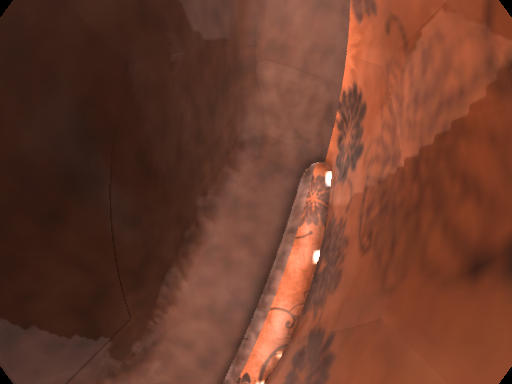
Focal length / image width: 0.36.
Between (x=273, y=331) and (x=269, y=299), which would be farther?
(x=269, y=299)

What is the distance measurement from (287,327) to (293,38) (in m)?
0.363

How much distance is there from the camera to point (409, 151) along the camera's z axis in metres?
0.070

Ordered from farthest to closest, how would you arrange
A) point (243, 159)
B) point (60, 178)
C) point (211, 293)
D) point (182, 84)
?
point (243, 159), point (211, 293), point (182, 84), point (60, 178)

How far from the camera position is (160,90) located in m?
0.116

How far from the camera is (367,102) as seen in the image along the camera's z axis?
138 millimetres

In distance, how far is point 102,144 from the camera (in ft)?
0.281

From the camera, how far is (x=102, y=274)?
0.341ft

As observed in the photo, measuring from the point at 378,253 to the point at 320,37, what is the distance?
23.1 cm

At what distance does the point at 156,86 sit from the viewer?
11.0 centimetres

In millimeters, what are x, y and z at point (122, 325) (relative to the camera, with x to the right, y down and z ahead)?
(-145, 145, 129)

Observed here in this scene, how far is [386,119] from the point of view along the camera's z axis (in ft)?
0.330

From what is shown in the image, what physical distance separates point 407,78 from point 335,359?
16.5 cm

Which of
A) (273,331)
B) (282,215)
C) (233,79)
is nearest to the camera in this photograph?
(273,331)

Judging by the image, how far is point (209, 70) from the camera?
0.163m

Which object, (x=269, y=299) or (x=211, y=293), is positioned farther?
(x=211, y=293)

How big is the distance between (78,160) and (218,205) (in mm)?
232

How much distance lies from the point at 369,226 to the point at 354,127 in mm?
125

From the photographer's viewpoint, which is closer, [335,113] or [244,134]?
[335,113]

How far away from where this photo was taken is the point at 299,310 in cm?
20.2

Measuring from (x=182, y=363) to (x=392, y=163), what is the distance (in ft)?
1.186

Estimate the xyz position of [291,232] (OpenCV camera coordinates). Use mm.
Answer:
(53, 60, 271)

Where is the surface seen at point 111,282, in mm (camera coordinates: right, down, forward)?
(-126, 79, 115)
